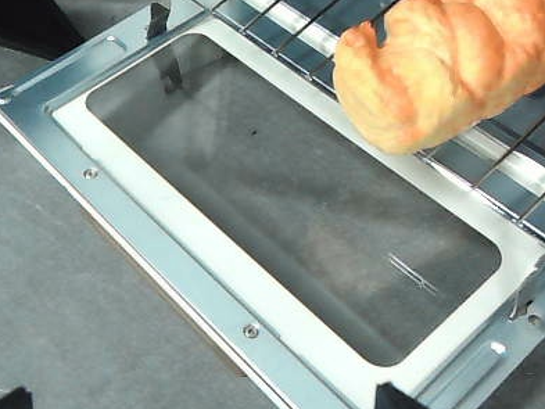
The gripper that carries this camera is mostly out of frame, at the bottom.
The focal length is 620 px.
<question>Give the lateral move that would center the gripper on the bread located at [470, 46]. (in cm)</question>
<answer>Close to 10.4 cm right.</answer>
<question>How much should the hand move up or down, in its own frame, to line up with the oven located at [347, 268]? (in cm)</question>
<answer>Move 5.9 cm down.</answer>
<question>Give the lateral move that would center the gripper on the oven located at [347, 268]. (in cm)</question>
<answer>Close to 8.0 cm right.</answer>
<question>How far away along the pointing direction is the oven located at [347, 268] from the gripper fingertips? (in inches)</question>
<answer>The oven located at [347, 268]: 8.5 in.</answer>
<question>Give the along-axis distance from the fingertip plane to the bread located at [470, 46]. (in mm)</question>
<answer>I'd say 154 mm.</answer>
